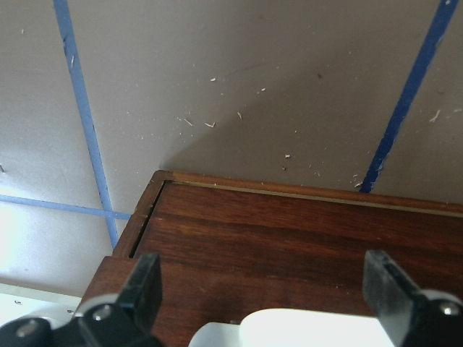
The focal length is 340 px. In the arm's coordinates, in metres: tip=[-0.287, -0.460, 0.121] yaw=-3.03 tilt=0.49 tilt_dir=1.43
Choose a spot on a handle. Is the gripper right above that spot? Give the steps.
Handle: pixel (311, 326)
Going straight down, the gripper lands at: (276, 117)
Error right in the image ~ 0.030 m
Error up in the image ~ -0.063 m
Image right, in the arm's axes = (cos(yaw), sin(yaw)) = (cos(-3.03), sin(-3.03)) = (-0.994, -0.111)
Image up, in the arm's axes = (-sin(yaw), cos(yaw)) = (0.111, -0.994)
Move = error right * image right + error up * image up = 0.030 * (-0.994, -0.111) + (-0.063) * (0.111, -0.994) = (-0.037, 0.059) m
Goal = tip + move = (-0.287, -0.460) + (-0.037, 0.059) = (-0.324, -0.401) m
Length of the move = sqrt((-0.037)**2 + 0.059**2) = 0.070 m
Lined up (within 0.02 m)? 0.070 >= 0.02, so no
